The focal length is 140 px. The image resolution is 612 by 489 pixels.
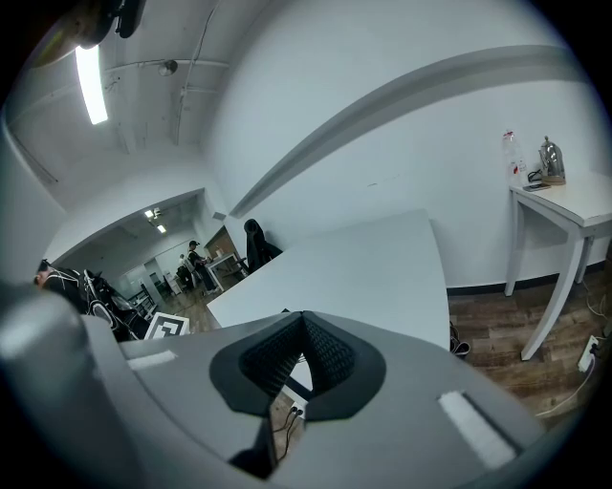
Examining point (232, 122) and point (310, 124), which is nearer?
point (310, 124)

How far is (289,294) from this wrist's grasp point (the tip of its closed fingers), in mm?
427

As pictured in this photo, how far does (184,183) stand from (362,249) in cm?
287.4

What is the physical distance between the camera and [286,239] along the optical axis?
1797 millimetres

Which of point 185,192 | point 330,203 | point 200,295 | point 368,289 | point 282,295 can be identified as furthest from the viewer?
point 200,295

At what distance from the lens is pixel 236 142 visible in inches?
55.03

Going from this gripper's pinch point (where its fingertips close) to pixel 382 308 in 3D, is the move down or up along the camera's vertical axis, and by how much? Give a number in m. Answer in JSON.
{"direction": "down", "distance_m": 0.093}

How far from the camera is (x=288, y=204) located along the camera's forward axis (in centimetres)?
151.3

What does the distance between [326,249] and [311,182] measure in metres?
0.701

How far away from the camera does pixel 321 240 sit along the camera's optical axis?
3.386 ft

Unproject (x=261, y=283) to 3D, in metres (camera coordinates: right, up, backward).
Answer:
(-0.235, -0.213, -0.721)

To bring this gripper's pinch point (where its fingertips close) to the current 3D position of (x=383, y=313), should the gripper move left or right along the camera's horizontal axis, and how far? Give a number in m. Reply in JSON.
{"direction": "right", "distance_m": 0.169}

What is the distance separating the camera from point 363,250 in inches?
22.98

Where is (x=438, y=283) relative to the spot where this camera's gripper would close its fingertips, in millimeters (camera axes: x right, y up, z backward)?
(304, -39, -146)

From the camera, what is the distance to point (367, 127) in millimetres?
742

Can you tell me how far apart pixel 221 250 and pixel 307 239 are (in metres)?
3.849

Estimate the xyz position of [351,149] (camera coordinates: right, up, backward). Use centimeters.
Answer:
(31.1, 64.6, -87.8)

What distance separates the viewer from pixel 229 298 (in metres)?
0.685

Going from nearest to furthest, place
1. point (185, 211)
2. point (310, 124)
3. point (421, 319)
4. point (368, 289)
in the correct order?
point (421, 319) → point (368, 289) → point (310, 124) → point (185, 211)

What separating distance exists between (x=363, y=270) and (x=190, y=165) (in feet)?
10.252

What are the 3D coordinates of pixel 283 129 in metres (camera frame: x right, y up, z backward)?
(-0.182, 0.896, -0.966)

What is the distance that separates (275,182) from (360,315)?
1512 millimetres

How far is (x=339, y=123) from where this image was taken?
813 mm

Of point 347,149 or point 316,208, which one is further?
point 316,208

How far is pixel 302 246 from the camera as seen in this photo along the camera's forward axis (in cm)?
107.4

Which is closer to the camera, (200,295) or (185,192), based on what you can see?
(185,192)

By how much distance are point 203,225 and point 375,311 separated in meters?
5.567
